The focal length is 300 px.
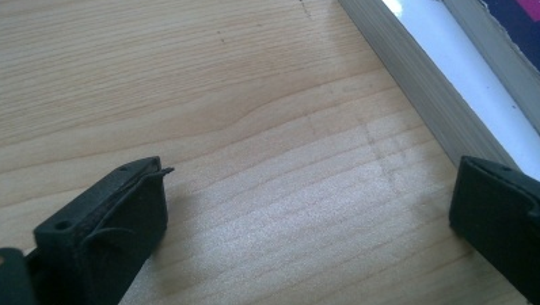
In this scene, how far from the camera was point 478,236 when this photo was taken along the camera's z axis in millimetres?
76

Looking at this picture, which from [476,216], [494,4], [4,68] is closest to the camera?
[476,216]

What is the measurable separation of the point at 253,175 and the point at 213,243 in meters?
0.026

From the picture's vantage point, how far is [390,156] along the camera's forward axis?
10.7 cm

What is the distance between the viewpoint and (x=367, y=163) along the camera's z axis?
106 mm

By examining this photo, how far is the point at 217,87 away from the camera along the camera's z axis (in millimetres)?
123

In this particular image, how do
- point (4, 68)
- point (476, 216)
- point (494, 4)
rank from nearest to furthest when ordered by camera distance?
point (476, 216)
point (494, 4)
point (4, 68)

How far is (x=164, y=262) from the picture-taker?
9.5 cm

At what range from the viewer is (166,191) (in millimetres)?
105

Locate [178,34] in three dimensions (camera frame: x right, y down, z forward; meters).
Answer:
(-0.043, -0.055, 0.137)

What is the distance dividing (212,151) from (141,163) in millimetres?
33

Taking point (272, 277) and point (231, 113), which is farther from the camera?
point (231, 113)

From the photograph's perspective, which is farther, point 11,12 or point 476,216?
point 11,12

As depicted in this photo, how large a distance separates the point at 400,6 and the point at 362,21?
0.066 feet

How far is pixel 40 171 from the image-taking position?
0.110 m

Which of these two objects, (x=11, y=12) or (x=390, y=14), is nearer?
(x=390, y=14)

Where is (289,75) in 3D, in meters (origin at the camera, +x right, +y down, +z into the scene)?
(0.008, -0.033, 0.124)

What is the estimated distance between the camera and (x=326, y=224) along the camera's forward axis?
97 millimetres

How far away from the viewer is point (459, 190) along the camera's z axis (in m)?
0.080

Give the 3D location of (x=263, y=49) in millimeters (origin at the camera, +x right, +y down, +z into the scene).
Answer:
(-3, -46, 131)

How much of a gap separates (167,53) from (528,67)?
13.4cm

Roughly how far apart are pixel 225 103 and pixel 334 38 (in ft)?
0.192

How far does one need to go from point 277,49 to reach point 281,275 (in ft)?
0.305
